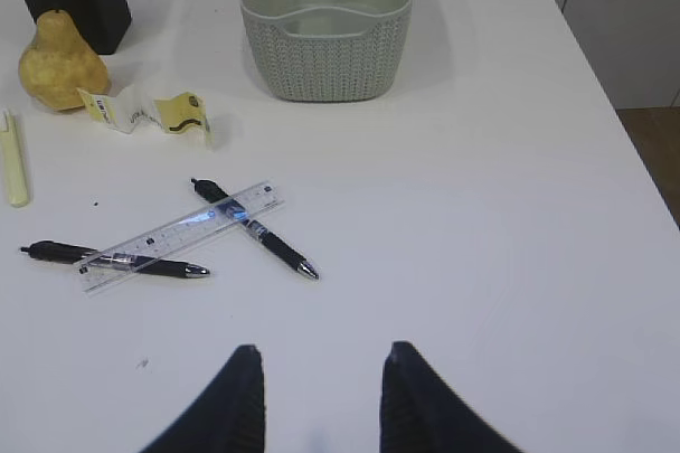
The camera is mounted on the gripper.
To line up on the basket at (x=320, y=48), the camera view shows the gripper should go up.
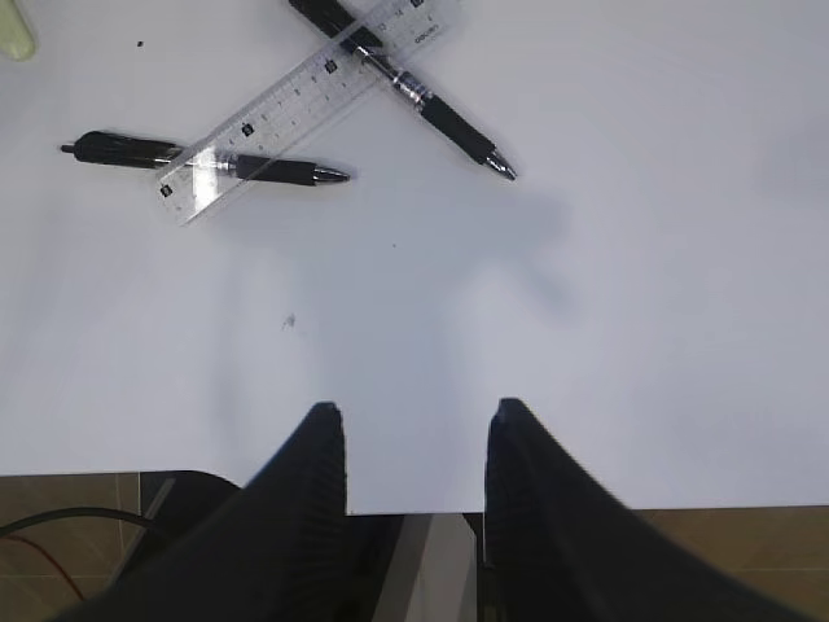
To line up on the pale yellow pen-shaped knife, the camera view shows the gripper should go up.
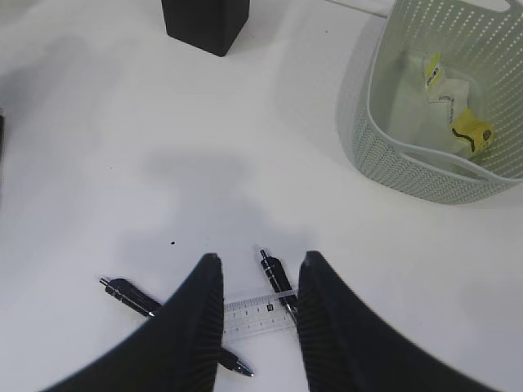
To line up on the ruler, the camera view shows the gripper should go down.
